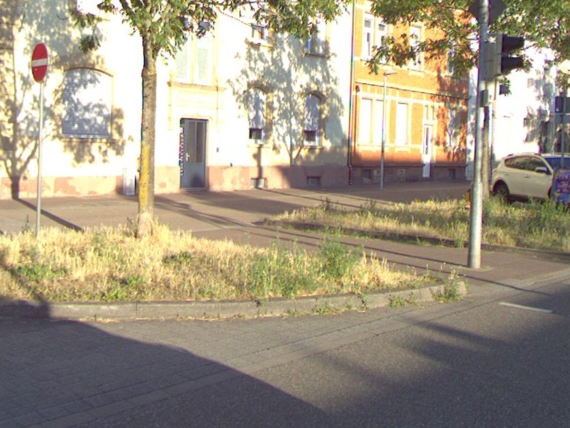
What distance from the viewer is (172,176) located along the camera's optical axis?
842 inches

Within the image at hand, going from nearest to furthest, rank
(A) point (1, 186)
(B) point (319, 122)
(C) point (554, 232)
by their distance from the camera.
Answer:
(C) point (554, 232), (A) point (1, 186), (B) point (319, 122)

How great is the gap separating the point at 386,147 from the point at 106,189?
15.4 m

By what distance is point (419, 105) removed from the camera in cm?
3399

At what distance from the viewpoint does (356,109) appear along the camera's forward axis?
29417mm

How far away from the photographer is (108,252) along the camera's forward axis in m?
7.95

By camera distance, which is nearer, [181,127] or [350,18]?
[181,127]

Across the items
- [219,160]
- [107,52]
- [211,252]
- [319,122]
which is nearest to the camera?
[211,252]

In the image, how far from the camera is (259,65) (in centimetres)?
2461

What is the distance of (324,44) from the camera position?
27.8 metres

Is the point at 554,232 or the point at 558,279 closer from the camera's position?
the point at 558,279

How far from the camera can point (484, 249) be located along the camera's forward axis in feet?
38.8

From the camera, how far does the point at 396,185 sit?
28.9m

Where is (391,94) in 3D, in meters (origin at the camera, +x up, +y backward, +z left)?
(5.17, -31.41, -4.68)

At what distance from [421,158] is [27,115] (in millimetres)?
21381

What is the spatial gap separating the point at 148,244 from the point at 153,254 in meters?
1.16

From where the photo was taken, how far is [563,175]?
61.1 feet

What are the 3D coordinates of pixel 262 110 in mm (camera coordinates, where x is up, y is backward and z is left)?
(3678, -25239, 839)

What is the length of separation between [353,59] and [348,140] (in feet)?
10.7

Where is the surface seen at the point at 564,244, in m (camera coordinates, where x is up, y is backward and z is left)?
(-0.41, -11.88, -4.36)

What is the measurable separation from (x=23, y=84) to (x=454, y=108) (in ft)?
81.9

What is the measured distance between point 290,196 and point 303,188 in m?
3.68

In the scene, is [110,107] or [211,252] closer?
[211,252]
